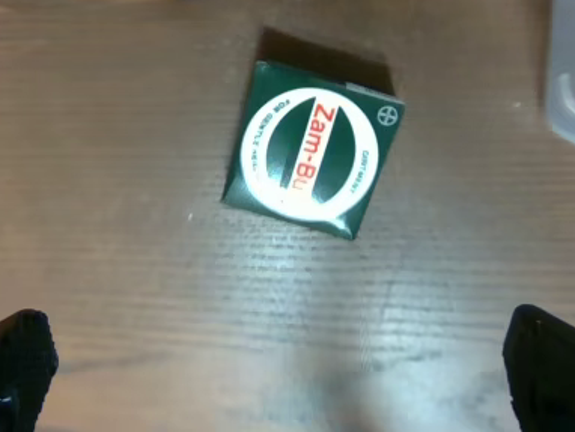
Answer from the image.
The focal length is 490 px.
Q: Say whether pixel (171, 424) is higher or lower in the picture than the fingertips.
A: In the picture, pixel (171, 424) appears lower than the fingertips.
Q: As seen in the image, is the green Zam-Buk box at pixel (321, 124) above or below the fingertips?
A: In the image, the green Zam-Buk box at pixel (321, 124) is above the fingertips.
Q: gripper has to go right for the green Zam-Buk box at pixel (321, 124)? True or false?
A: True.
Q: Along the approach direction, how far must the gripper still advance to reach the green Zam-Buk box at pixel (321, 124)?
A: Looking down the gripper's axis, the fingertips are behind the green Zam-Buk box at pixel (321, 124) by 4.4 in.
